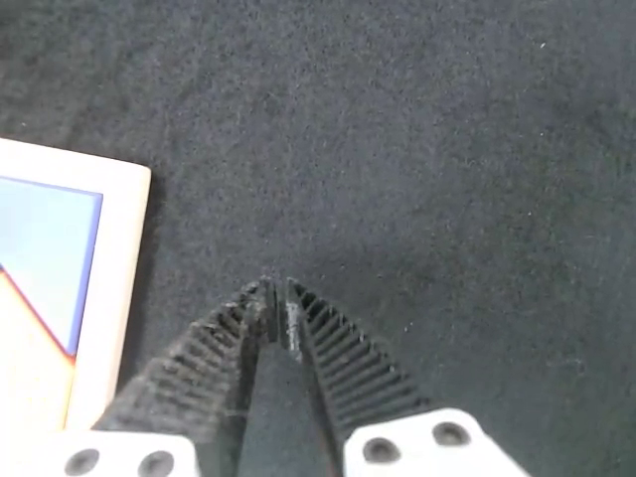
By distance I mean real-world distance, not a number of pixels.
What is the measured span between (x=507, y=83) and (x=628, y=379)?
0.381 feet

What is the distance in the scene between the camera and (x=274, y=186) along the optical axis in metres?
0.153

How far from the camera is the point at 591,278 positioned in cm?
16.3

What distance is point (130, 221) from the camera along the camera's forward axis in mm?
144

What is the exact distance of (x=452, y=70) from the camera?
15.8 centimetres

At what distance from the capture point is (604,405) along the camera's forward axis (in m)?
0.164

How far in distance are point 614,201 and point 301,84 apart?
12.0 centimetres

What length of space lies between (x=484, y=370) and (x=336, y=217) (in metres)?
0.075

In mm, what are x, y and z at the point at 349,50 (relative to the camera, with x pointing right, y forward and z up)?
(13, 155, 62)

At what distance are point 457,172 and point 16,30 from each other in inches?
6.02

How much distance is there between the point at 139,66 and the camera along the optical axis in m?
0.148

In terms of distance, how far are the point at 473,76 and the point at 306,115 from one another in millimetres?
60

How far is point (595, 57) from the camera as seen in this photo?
0.163 meters

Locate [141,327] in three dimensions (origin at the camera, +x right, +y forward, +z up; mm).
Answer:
(-56, 148, -32)

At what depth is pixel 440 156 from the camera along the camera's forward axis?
15.7 cm

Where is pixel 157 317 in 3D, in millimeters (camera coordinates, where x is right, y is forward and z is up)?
(-51, 149, -29)

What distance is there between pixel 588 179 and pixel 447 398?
0.093m

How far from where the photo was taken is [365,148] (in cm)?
15.5
